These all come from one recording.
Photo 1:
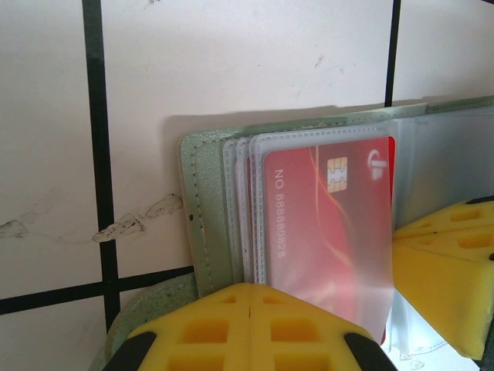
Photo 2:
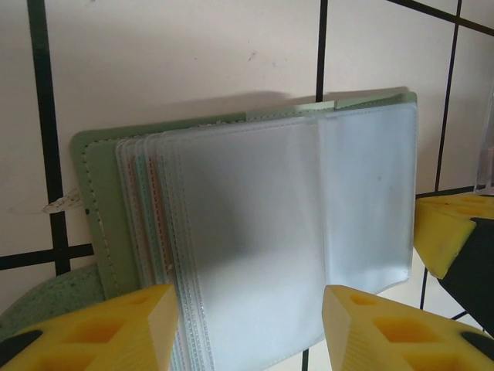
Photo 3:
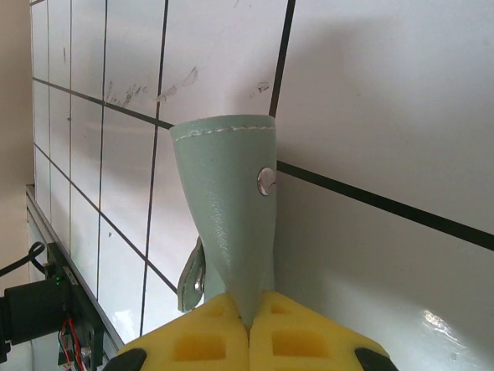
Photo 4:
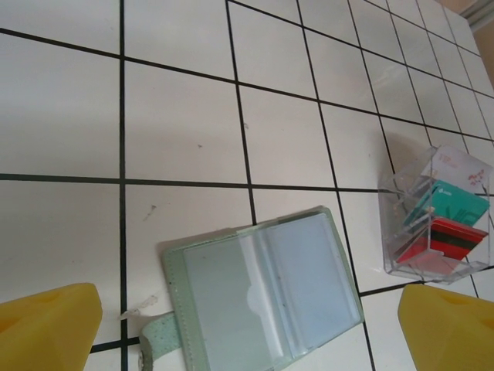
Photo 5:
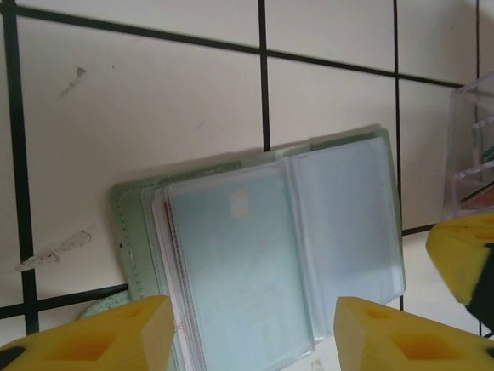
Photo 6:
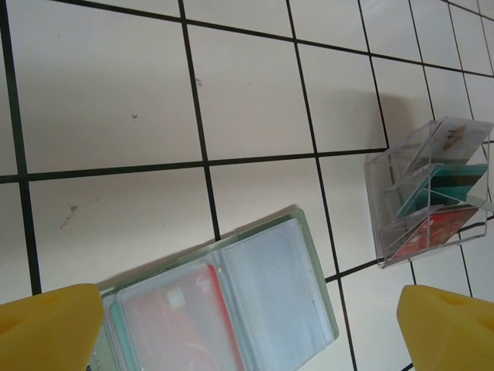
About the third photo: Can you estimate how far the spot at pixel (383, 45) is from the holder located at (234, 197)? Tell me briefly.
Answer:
About 6.9 cm, straight-line.
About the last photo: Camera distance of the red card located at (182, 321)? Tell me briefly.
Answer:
Roughly 17.4 cm.
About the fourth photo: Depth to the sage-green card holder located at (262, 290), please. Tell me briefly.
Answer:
Depth: 22.6 cm.
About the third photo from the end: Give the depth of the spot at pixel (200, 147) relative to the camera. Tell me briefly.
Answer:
Roughly 24.2 cm.
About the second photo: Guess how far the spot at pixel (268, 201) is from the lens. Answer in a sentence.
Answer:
It's about 11.2 cm away.
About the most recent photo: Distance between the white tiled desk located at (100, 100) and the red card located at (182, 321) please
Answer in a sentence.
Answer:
That's roughly 13.5 cm.
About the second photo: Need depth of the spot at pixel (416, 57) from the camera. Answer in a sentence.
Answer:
Its depth is about 15.7 cm.
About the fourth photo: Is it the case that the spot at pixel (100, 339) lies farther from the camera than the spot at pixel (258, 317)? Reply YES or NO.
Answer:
NO
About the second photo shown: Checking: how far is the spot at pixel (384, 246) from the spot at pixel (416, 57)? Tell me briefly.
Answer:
Somewhere around 9.9 cm.
